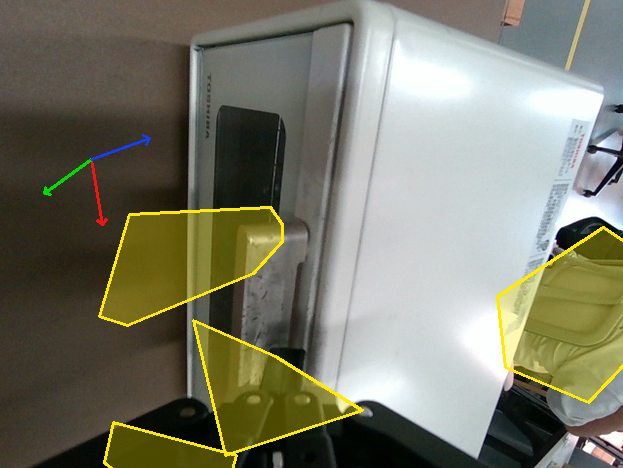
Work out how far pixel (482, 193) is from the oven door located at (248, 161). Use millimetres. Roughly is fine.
roughly 122 mm
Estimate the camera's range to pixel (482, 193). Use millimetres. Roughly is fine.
roughly 187 mm
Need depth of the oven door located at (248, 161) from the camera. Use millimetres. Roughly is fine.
roughly 203 mm
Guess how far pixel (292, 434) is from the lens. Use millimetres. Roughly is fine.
roughly 87 mm
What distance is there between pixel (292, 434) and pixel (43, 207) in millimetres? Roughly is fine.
roughly 257 mm
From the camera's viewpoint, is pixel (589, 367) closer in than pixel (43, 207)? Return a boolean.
false
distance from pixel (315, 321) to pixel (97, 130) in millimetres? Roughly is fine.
roughly 214 mm
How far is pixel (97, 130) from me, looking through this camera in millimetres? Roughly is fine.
roughly 261 mm
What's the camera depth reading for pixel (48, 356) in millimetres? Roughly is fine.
roughly 288 mm
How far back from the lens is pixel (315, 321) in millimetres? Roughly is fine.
roughly 158 mm
